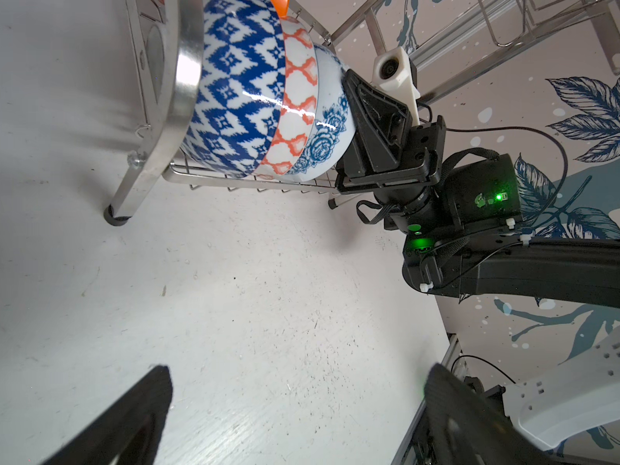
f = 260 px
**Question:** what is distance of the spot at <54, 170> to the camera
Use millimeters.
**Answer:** roughly 172 mm

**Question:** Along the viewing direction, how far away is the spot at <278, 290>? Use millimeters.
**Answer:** roughly 300 mm

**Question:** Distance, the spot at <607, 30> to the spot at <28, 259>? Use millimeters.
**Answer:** roughly 482 mm

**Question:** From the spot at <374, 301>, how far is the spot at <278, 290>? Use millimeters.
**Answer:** roughly 228 mm

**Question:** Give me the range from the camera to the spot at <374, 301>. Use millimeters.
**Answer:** roughly 465 mm

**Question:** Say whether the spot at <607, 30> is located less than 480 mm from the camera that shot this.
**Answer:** yes

